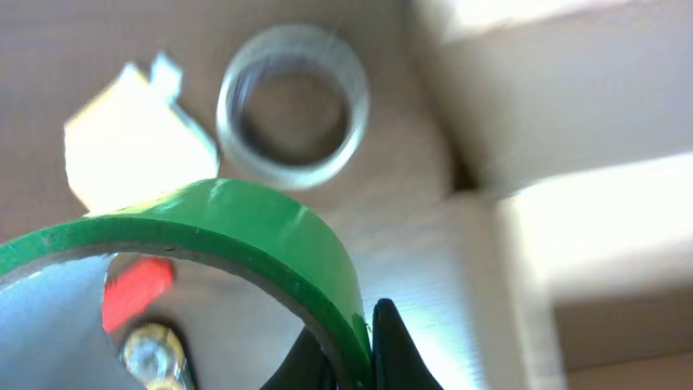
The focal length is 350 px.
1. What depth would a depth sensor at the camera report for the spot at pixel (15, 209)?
239 millimetres
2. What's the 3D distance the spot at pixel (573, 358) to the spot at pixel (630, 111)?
176 millimetres
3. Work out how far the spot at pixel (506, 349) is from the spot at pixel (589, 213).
110 millimetres
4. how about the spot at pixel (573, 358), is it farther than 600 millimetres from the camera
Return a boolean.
False
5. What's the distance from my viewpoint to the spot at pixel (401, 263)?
240 millimetres
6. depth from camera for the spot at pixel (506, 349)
238 millimetres
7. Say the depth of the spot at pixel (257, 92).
244 millimetres
